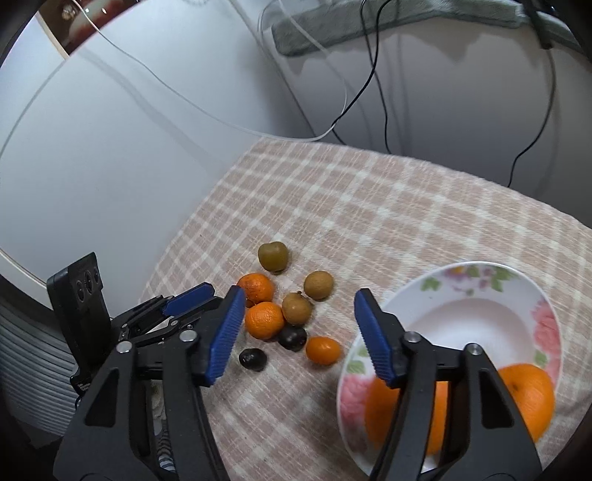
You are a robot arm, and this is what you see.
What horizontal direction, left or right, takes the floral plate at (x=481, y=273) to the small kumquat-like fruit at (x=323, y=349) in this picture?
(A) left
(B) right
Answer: (A) left
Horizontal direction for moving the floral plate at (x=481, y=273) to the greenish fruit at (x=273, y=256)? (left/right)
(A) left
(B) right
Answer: (A) left
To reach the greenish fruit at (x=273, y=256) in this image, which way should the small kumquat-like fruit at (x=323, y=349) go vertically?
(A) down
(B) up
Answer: (B) up
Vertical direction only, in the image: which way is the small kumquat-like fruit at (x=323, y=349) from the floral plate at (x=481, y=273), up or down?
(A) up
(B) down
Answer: (B) down
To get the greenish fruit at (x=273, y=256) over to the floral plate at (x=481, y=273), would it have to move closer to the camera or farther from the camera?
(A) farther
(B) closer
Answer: (B) closer
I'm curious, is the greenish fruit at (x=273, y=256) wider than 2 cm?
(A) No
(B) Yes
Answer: (B) Yes
